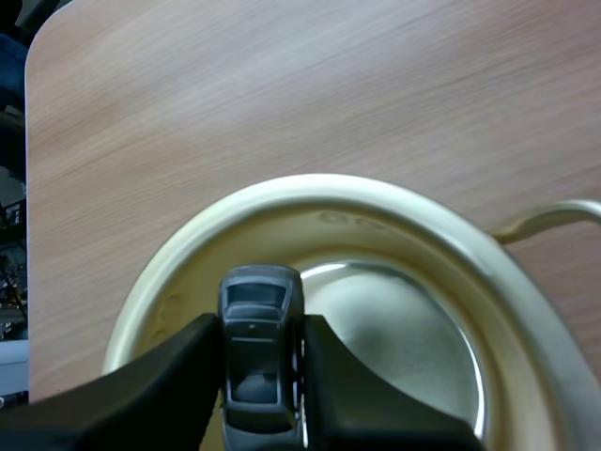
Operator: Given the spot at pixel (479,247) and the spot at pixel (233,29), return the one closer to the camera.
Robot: The spot at pixel (479,247).
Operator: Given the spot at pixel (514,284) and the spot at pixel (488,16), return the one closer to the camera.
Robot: The spot at pixel (514,284).
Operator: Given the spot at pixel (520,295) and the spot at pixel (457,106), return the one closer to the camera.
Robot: The spot at pixel (520,295).
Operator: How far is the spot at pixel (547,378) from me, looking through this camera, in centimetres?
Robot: About 9.1 cm.
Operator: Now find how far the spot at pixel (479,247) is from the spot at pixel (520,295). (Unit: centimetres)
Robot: About 1.6 cm.
